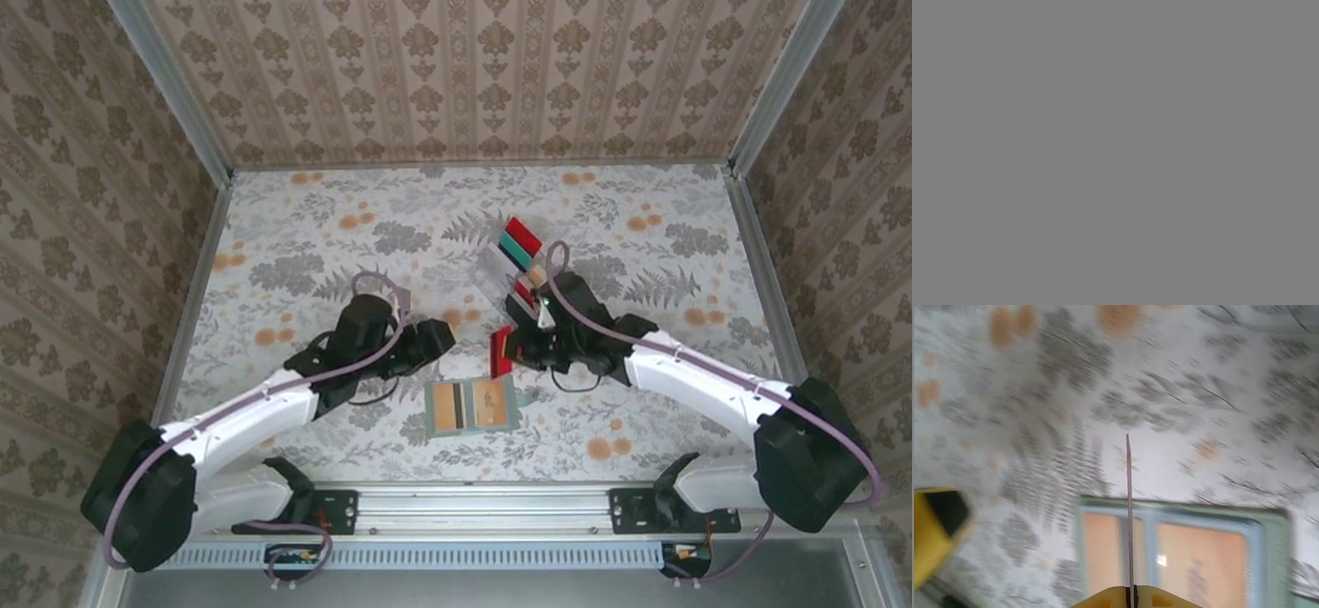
The horizontal offset in the image from the tool tip to the card holder at (1272, 563) is 75 mm right.
Depth-wise, along the approach, the card holder at (1272, 563) lies in front of the fingers by 65 mm.
